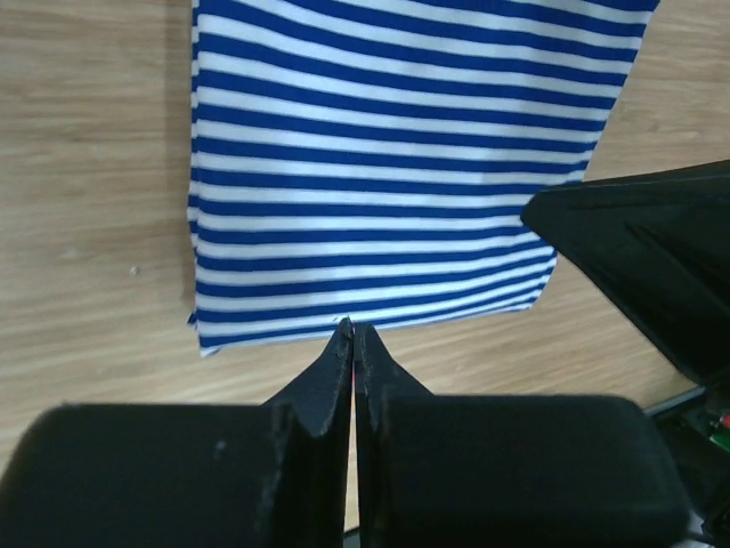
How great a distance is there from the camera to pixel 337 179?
0.171m

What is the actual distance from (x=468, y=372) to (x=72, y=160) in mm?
226

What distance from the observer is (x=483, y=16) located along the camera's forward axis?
0.169 m

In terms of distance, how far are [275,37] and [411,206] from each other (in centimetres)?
8.2

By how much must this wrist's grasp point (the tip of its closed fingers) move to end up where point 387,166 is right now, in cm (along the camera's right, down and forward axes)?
(1.2, -6.2, 2.9)

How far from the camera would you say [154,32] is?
0.138 meters

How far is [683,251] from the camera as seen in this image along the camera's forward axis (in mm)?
137

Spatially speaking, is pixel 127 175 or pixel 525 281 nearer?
pixel 127 175

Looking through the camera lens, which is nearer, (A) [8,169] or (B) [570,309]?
(A) [8,169]

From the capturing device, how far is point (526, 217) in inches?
6.55

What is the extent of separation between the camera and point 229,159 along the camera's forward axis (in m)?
0.149

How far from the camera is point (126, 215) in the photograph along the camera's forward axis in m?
0.155

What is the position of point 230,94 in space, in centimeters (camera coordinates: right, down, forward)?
(-4.3, -5.8, 14.2)

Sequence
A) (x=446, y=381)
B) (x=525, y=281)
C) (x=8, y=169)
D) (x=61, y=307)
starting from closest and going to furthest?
(x=8, y=169)
(x=61, y=307)
(x=525, y=281)
(x=446, y=381)

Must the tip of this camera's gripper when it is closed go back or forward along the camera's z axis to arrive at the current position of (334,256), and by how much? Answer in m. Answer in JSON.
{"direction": "forward", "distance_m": 0.033}

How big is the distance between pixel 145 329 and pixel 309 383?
112 millimetres

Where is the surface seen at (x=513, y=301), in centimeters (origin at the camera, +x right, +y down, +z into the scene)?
(7.9, 1.4, 24.0)

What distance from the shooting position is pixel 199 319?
0.164 m

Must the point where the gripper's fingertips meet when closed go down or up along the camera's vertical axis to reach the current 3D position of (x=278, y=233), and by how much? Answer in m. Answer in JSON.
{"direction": "up", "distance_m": 0.034}

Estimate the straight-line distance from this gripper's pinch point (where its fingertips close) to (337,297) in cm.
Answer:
4.2

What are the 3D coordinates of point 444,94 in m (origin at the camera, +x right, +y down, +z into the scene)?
(0.031, -0.072, 0.177)

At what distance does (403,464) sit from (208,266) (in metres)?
0.141

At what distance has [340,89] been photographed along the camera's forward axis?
159 millimetres

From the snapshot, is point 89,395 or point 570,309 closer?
point 89,395

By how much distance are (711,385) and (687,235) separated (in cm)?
4.7

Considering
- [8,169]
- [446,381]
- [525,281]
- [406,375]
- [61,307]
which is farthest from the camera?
[446,381]
